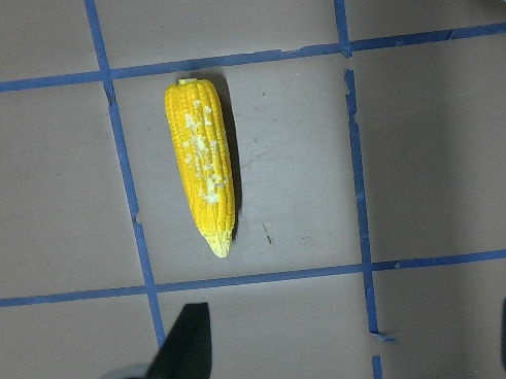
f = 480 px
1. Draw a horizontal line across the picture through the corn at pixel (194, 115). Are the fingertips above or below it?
below
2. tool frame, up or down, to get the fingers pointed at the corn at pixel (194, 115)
up
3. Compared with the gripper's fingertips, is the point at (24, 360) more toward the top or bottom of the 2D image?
bottom
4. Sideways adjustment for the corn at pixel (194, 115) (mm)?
124 millimetres left
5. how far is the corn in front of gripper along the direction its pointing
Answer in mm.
around 279 millimetres
